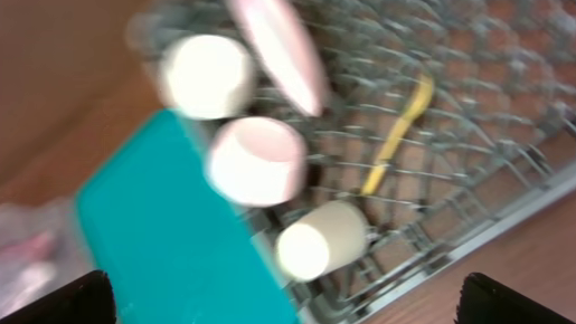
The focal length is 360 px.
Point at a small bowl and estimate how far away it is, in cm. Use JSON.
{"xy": [257, 152], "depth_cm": 41.1}
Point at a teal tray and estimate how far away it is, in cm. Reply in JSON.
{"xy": [205, 308], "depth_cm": 55.4}
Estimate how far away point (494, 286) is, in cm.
8.2
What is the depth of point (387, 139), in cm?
47.0
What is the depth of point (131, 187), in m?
0.64
